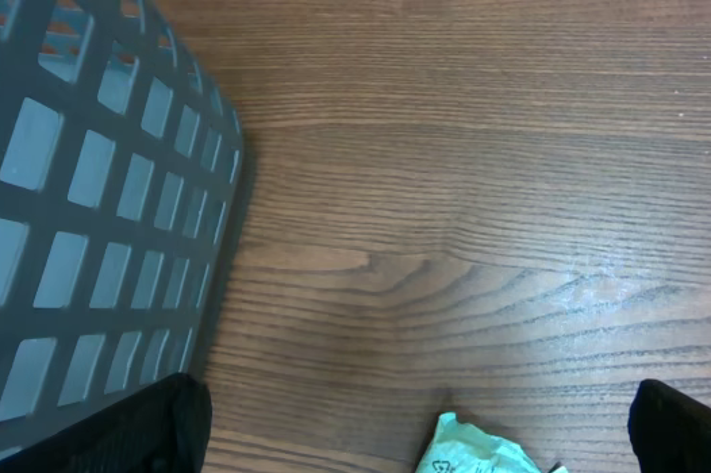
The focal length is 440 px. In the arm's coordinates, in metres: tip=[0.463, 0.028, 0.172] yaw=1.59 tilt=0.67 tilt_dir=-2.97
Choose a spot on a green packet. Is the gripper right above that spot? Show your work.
Green packet: at (471, 458)
Where the gripper would land: (448, 357)
Offset right in the picture ≈ 0.013 m
Offset up in the picture ≈ -0.051 m
Picture right, in the arm's axes = (cos(yaw), sin(yaw)) = (cos(1.59), sin(1.59)) = (-0.019, 1.000)
Picture up, in the arm's axes = (-sin(yaw), cos(yaw)) = (-1.000, -0.019)
Move = offset right × picture right + offset up × picture up = 0.013 × (-0.019, 1.000) + (-0.051) × (-1.000, -0.019) = (0.051, 0.014) m
Target = tip + move = (0.463, 0.028) + (0.051, 0.014) = (0.514, 0.042) m
Distance to move = √(0.051² + 0.014²) = 0.053 m
Lined up (within 0.02 m)? 0.053 ≥ 0.02, so no
